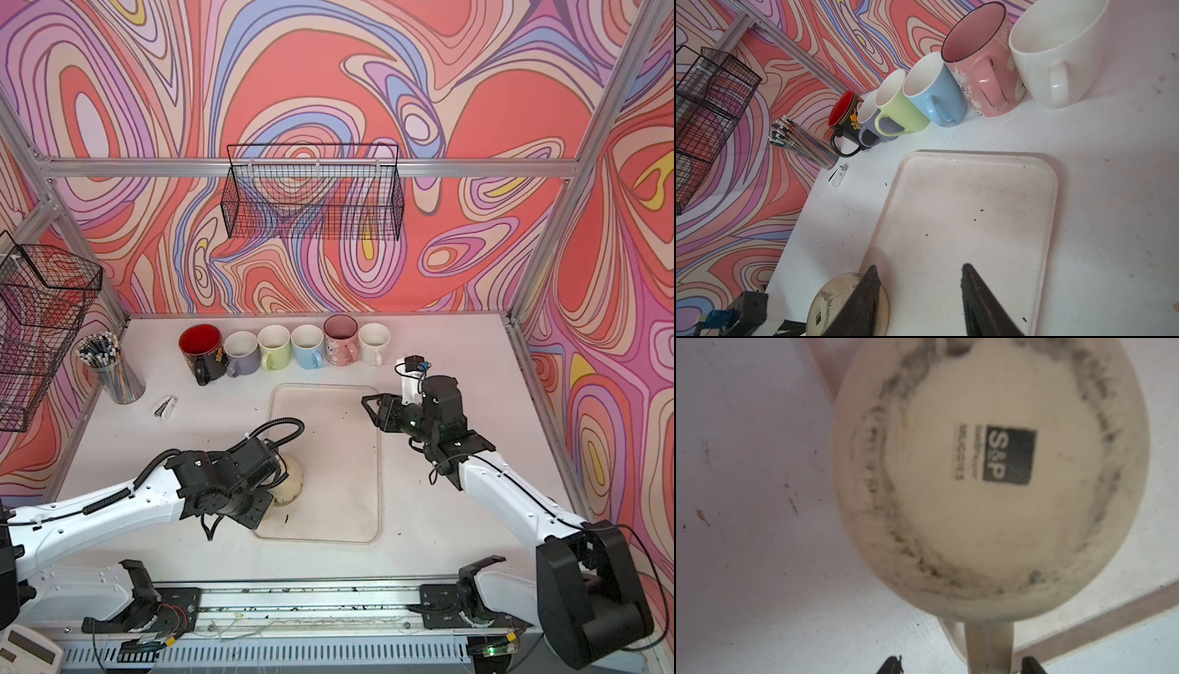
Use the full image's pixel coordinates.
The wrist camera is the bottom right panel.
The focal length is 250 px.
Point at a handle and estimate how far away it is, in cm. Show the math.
Location: (988, 660)
Edge pixels: (966, 658), (1012, 657)
Span in pixels = √((1012 − 966)² + (658 − 657)²) = 46 px
True span ≈ 1.7 cm
Depth = focal length × true span / span in pixels = 250 × 1.7 / 46 = 9.2 cm
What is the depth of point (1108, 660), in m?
0.164
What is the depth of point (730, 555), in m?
0.153
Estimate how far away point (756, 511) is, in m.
0.148
